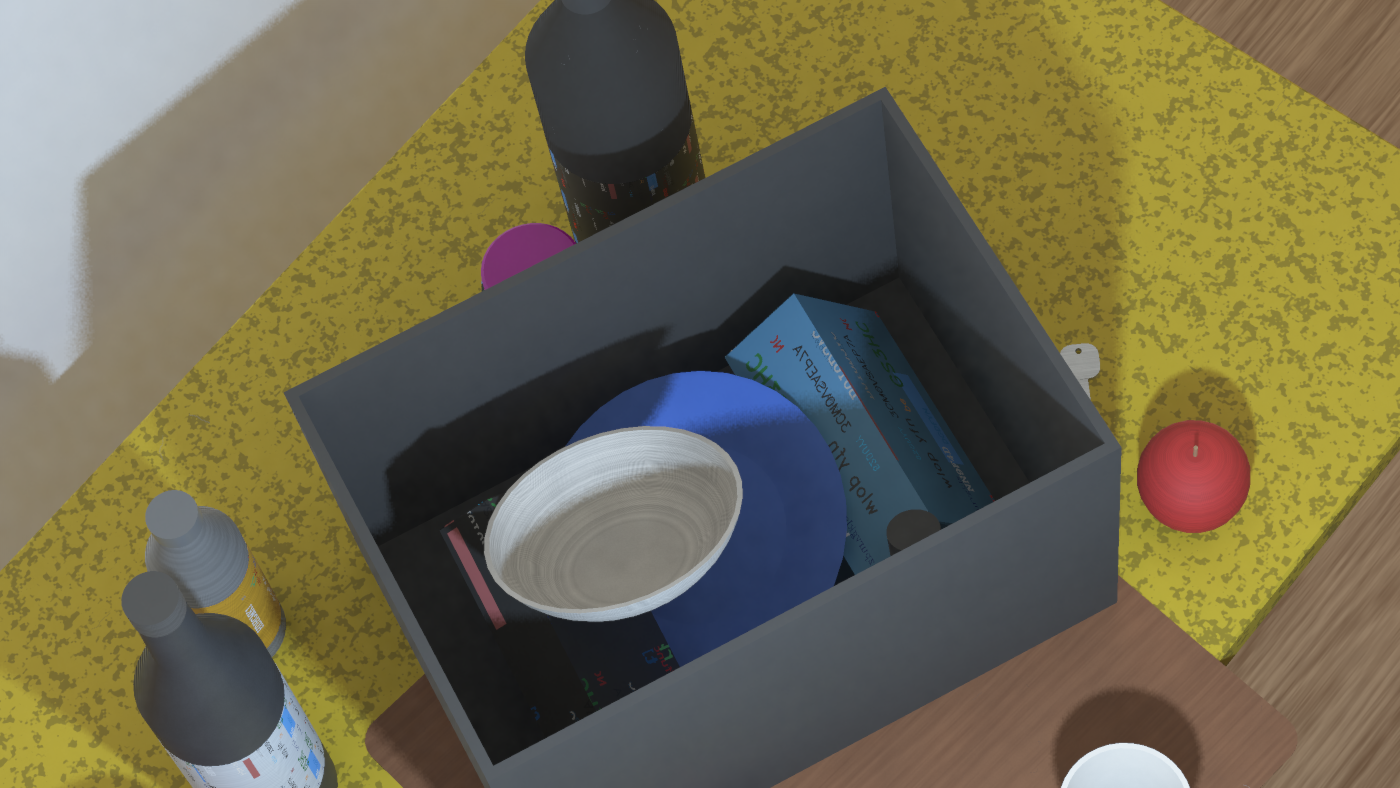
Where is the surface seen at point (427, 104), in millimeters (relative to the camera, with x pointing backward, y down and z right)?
(-2415, -206, -194)

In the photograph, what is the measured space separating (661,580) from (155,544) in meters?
0.29

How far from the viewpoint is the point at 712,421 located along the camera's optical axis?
2.00 meters

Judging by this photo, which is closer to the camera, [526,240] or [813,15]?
[526,240]

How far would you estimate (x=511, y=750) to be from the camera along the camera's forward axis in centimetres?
200.2

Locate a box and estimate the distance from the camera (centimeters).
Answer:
(863,417), 195.5 centimeters

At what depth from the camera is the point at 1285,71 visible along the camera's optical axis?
3175 mm

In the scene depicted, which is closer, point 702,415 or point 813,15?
point 702,415

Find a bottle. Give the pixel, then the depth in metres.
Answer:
[218, 696], 1.809 metres

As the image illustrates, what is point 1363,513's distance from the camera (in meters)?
2.98

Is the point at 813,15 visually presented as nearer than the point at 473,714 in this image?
No

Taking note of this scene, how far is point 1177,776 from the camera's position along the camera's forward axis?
1.88m

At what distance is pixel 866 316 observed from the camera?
2.05 m

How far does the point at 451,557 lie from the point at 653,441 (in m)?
0.21

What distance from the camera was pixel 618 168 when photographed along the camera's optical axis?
197.0cm

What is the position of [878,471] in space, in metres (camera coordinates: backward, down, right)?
(-1.945, 0.044, 0.102)

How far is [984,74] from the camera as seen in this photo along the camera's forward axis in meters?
2.17

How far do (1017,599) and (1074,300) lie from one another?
0.826 ft

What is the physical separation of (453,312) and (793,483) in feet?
0.77
